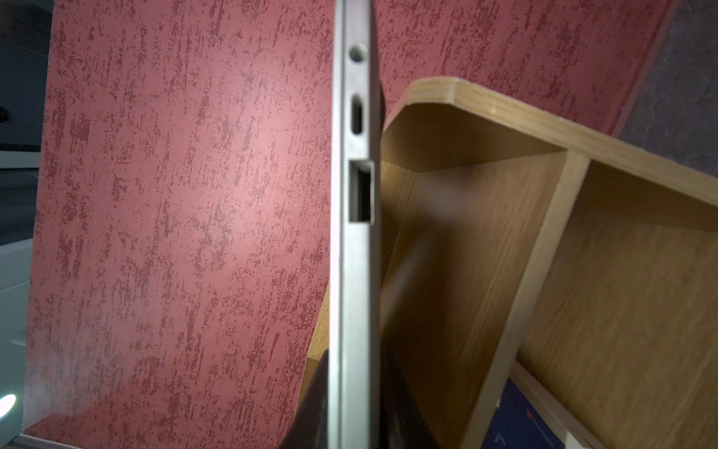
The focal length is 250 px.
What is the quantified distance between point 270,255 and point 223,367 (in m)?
0.249

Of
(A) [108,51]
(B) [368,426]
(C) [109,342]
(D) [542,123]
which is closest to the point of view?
(B) [368,426]

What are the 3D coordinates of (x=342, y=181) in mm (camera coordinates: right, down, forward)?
(-3, -9, 65)

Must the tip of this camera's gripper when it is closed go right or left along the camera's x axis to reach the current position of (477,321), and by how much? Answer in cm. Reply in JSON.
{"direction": "right", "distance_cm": 7.1}

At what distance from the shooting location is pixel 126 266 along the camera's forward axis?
458 mm

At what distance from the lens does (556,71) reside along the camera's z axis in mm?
432

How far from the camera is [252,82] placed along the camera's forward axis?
41.1 centimetres

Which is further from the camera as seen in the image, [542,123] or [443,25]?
[443,25]

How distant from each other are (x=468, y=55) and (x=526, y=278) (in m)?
0.418

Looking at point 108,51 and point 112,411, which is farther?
point 112,411

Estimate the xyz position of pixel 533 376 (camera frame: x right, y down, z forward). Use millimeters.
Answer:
(184, 151, 259)

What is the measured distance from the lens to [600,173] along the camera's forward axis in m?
0.131

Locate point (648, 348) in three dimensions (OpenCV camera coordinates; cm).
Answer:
(21.8, 8.9, 18.6)

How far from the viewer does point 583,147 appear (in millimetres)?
114

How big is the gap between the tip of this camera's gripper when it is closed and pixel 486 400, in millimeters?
83

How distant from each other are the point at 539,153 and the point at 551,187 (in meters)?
0.020

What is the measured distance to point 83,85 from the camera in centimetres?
39.9

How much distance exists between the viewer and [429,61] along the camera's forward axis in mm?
414

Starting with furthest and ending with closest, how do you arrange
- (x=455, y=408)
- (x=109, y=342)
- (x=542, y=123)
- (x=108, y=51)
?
(x=109, y=342)
(x=108, y=51)
(x=455, y=408)
(x=542, y=123)

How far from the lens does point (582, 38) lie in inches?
16.66

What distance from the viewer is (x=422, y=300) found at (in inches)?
8.77

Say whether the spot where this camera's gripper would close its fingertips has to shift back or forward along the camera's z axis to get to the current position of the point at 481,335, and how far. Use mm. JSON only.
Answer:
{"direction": "forward", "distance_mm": 44}

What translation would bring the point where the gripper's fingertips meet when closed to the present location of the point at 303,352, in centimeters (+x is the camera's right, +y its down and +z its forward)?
(-10.3, 19.6, 40.9)

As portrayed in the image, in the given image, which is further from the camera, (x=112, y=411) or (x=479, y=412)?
(x=112, y=411)

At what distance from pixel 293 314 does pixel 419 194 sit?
329mm

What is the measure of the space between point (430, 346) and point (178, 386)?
22.70 inches

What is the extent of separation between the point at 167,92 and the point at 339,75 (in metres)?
0.477
